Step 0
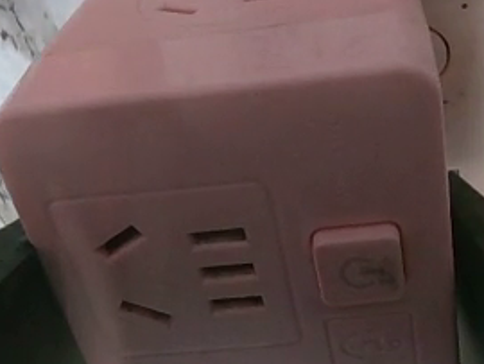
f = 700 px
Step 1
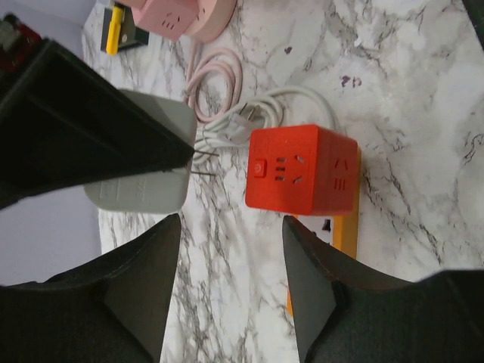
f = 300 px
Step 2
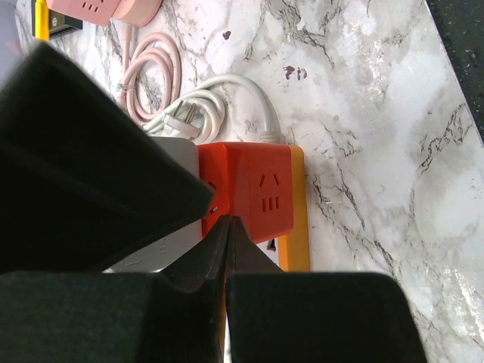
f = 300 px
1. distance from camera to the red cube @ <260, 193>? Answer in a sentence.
It's 6.6 inches away.
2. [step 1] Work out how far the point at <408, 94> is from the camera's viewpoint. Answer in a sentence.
It's about 9.1 inches away.
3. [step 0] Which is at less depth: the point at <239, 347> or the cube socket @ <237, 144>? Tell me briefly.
The cube socket @ <237, 144>.
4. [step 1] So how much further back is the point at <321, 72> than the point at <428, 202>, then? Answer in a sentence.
It's 2.5 inches deeper.
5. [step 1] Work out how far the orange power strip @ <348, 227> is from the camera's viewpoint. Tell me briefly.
About 9.6 inches.
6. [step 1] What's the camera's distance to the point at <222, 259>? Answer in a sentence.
It's roughly 14.8 inches from the lens.
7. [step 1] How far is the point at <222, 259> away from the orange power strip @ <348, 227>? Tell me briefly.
7.3 inches or so.
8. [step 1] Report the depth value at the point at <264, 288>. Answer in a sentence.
That's 12.9 inches.
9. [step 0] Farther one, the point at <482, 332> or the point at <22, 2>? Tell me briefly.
Looks like the point at <22, 2>.
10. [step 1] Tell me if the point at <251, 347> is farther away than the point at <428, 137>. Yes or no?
yes
